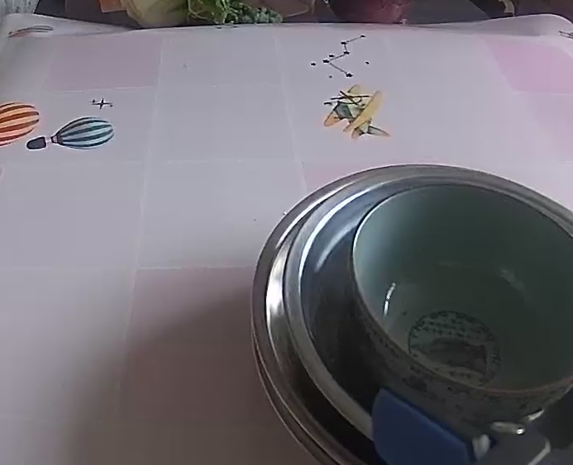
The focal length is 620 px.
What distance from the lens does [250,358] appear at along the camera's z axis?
0.297m

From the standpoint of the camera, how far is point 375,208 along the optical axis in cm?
27.0

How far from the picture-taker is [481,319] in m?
0.286

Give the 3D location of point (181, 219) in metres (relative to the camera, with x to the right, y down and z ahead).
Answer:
(-0.063, -0.008, 0.367)

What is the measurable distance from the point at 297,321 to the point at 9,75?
0.397 metres

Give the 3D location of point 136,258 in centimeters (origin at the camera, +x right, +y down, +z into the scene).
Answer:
(-8.5, 1.5, 34.1)

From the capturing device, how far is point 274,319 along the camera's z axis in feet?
0.815

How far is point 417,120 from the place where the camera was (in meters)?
0.463

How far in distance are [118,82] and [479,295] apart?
34.0 centimetres

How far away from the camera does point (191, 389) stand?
0.923ft

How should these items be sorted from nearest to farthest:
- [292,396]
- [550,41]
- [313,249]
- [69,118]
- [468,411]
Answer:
[468,411] < [292,396] < [313,249] < [69,118] < [550,41]

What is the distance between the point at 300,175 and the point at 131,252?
4.92 inches

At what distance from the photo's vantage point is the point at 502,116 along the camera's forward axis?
1.568ft

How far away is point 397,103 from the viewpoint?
0.479m

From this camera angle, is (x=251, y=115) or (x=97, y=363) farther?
(x=251, y=115)

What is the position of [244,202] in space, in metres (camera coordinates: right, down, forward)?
(-0.026, -0.018, 0.380)

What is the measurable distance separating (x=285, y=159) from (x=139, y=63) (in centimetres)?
18.5

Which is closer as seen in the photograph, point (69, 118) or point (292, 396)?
point (292, 396)

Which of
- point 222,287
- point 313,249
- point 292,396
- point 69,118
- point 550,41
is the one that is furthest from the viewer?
point 550,41

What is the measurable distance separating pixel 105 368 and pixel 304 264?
0.365 feet

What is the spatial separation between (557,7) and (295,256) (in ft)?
3.580

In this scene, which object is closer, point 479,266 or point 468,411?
point 468,411

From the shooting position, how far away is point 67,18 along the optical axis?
0.706m
